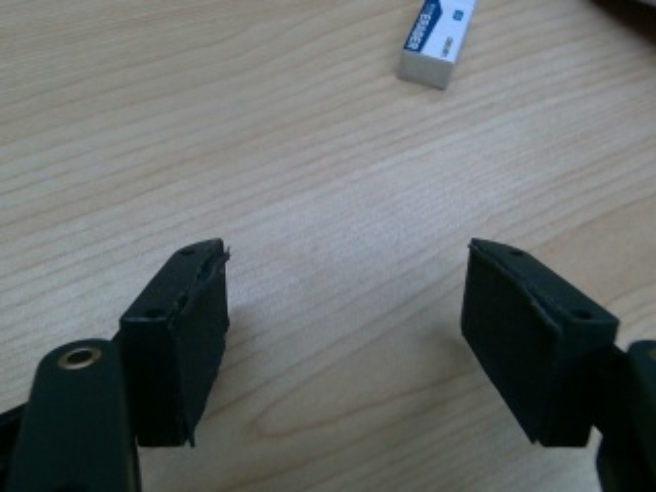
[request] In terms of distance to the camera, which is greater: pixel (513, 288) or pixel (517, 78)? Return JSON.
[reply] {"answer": "pixel (517, 78)"}
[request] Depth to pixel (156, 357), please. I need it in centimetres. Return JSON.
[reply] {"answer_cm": 6.4}
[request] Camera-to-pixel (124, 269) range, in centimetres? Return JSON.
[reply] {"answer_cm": 11.5}
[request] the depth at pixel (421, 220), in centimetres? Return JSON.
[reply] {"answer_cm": 12.9}
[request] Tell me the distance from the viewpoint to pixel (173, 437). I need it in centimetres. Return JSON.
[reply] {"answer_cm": 6.8}
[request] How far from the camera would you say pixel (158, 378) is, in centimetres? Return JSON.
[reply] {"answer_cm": 6.5}
